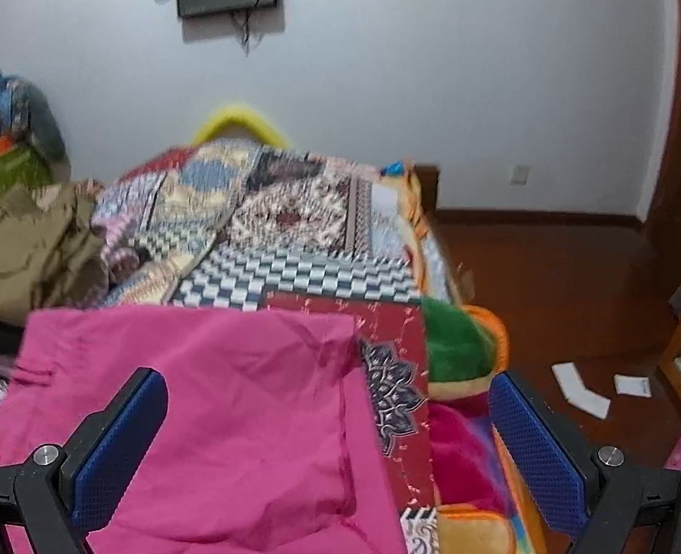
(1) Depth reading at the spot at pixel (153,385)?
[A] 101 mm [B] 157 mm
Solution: A
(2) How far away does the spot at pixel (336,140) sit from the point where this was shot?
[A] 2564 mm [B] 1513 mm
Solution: B
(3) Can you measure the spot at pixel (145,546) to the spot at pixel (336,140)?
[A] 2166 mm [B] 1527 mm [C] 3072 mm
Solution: B
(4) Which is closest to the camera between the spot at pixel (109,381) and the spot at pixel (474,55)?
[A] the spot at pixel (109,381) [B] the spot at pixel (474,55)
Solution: A
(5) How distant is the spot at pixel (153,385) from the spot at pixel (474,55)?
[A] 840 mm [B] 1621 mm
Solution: B
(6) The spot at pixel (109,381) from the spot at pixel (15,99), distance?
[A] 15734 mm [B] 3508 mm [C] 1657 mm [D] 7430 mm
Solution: C
